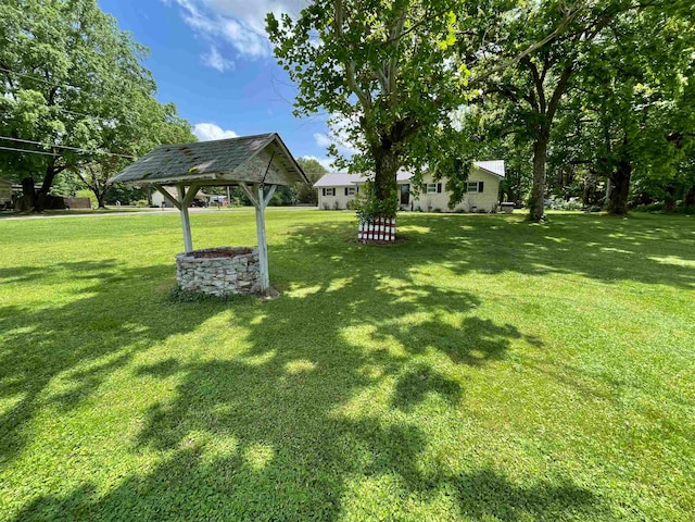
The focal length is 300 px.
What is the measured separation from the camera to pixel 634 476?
2.29m

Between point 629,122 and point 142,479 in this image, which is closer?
point 142,479

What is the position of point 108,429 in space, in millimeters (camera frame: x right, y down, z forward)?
(-2183, 1529, 2752)

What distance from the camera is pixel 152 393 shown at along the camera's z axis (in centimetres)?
324

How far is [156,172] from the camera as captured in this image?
5.72 meters

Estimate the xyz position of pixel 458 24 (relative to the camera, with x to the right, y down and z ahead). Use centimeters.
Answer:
(363, -771, 985)

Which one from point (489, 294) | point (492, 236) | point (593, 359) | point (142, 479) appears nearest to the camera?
point (142, 479)

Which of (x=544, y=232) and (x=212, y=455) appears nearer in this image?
(x=212, y=455)

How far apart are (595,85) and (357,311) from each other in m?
15.6

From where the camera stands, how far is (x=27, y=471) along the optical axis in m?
2.34

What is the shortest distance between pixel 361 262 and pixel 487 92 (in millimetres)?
12611

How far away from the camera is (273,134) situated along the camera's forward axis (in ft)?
19.1

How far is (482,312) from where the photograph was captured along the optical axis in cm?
532

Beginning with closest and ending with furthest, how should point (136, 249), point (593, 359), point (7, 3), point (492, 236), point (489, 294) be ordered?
point (593, 359), point (489, 294), point (136, 249), point (492, 236), point (7, 3)

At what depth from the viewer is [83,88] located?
24234 mm

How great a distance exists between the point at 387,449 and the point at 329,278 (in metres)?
5.12

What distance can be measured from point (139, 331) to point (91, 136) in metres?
27.2

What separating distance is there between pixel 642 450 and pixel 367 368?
8.25ft

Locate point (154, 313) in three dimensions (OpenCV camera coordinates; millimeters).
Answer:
(-3387, 925, 5305)

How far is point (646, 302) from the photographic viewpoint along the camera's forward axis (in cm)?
553

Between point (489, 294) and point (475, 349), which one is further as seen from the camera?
point (489, 294)

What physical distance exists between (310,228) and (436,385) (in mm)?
12980

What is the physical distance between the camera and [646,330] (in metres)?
4.55
